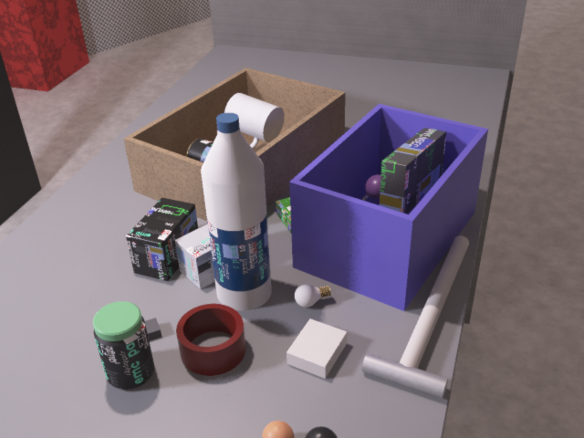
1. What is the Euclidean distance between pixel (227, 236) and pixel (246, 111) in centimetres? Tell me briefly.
Just about 40.4 centimetres.
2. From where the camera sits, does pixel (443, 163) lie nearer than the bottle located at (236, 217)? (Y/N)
N
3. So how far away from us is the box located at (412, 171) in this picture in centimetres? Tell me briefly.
104.3 centimetres from the camera.
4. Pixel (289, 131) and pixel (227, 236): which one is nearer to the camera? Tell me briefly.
Pixel (227, 236), it seems.
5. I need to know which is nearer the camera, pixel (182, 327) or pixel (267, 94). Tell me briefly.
Pixel (182, 327), I think.
